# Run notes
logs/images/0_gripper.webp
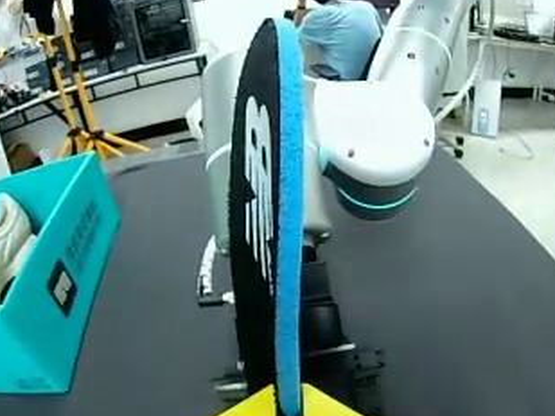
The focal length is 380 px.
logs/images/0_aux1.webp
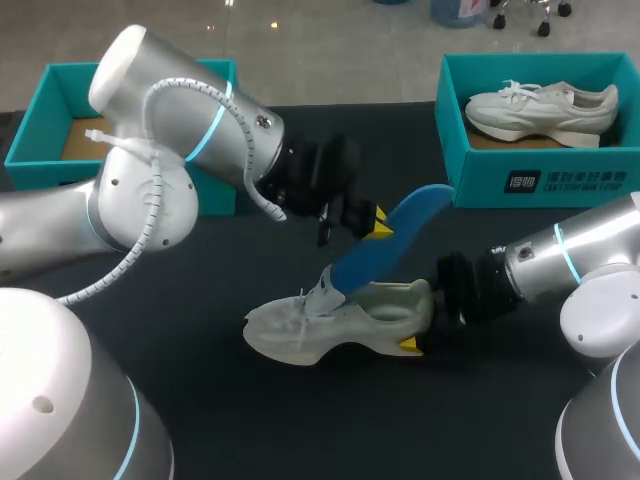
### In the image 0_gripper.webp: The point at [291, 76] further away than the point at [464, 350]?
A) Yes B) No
B

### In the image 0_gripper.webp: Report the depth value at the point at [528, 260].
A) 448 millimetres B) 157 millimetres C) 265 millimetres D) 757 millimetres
A

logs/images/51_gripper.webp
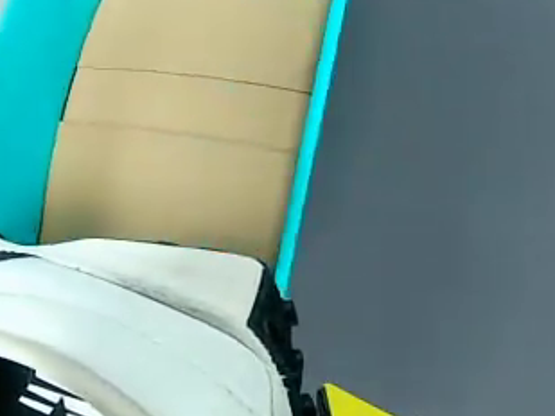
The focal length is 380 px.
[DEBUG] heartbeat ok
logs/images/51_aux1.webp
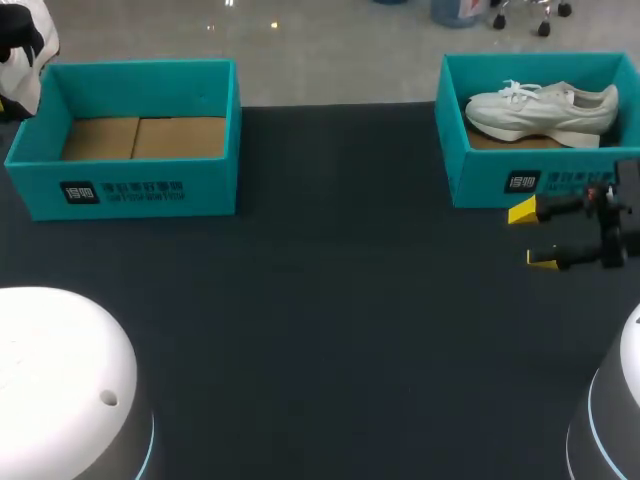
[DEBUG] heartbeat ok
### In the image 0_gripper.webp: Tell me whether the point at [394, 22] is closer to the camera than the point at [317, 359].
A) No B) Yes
A

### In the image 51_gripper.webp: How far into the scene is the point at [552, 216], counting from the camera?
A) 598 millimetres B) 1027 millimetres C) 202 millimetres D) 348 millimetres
D

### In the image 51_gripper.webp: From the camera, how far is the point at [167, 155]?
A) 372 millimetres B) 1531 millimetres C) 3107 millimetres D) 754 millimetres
A

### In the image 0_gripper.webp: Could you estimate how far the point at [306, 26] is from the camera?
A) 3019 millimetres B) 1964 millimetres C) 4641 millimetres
B

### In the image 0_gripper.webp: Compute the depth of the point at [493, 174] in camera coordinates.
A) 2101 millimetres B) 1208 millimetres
A

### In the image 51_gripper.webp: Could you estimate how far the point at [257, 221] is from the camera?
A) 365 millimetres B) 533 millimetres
A

